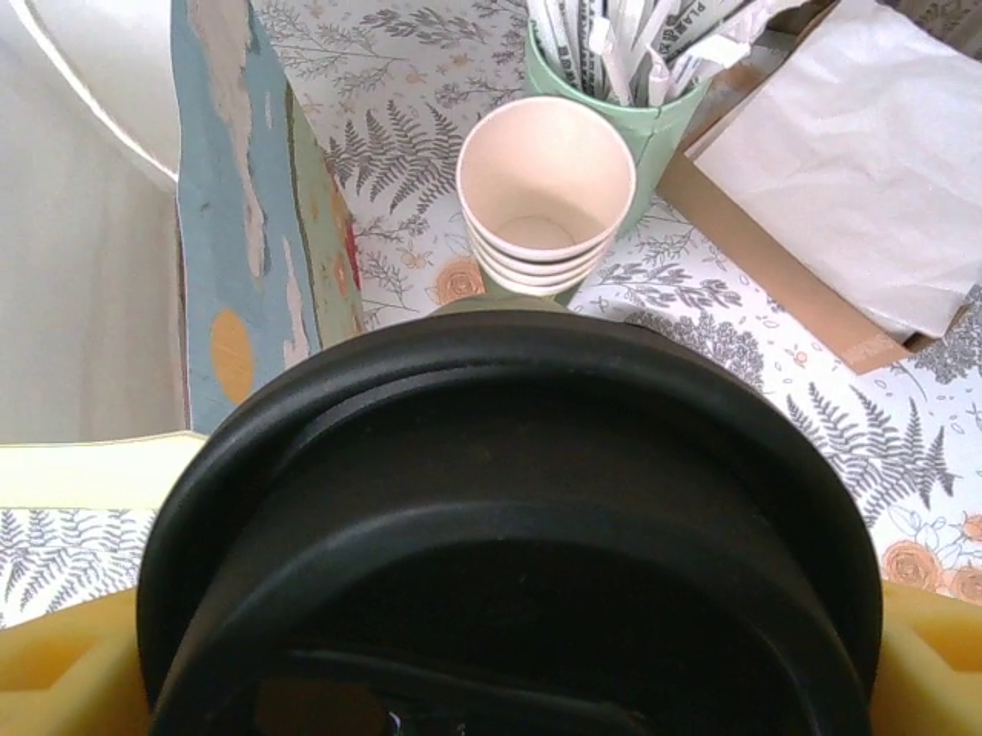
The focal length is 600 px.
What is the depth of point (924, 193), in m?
0.421
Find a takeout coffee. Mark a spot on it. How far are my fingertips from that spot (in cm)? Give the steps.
Where the fingertips would meet: at (503, 595), depth ≈ 9.3 cm
Takeout coffee: at (540, 184), depth ≈ 34.8 cm
Ahead = object depth − fingertip depth = 34.8 − 9.3 = 25.5 cm
Right of the fingertips ≈ 2.5 cm
Down from the fingertips ≈ -14.2 cm
Total distance = √(ahead² + right² + down²) = √(25.5² + 2.5² + (-14.2)²) = 29.3 cm
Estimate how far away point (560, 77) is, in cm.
33.6
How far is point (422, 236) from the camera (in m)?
0.457
